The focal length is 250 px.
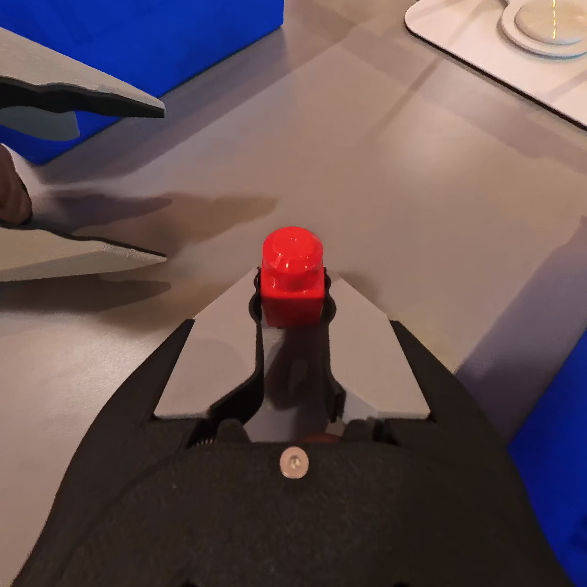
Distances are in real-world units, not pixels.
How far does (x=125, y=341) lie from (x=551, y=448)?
22.8cm

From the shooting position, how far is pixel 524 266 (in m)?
0.165

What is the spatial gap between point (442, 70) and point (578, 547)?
1.057 ft

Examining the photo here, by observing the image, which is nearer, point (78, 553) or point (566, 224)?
point (78, 553)

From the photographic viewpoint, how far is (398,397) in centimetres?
6.6

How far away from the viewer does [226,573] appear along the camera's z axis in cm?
3.7

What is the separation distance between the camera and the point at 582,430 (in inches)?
4.07

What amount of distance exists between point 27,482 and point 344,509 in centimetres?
18.7

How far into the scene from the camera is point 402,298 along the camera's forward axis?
0.525 ft

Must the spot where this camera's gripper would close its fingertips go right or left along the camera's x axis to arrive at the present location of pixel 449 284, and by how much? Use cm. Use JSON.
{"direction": "right", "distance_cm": 10.3}

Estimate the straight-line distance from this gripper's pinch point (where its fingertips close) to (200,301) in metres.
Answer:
0.065

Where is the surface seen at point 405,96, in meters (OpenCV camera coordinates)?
(0.098, -0.172, 0.215)

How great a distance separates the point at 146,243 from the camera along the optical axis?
176 mm

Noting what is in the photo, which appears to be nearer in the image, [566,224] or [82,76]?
[82,76]

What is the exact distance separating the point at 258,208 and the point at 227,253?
4.2 centimetres

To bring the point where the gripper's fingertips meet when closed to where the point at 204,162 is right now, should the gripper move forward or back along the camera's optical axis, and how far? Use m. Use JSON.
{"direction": "forward", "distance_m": 0.046}

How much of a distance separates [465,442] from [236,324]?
7.3cm

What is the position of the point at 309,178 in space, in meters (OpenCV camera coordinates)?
(0.012, -0.089, 0.191)

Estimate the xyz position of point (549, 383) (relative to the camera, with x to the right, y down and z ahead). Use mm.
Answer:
(148, 52, 142)

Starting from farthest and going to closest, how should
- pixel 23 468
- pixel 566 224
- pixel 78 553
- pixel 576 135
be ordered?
1. pixel 576 135
2. pixel 566 224
3. pixel 23 468
4. pixel 78 553

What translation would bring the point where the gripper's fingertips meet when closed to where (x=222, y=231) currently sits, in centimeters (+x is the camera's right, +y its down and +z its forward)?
(-5.1, -3.0, 2.6)

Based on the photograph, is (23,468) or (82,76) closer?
(82,76)

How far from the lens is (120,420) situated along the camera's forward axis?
0.061 meters

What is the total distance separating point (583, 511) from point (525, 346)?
0.088m

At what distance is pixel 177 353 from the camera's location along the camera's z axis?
79 mm

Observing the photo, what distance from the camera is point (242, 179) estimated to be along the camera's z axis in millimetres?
192

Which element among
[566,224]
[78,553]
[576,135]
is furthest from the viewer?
[576,135]
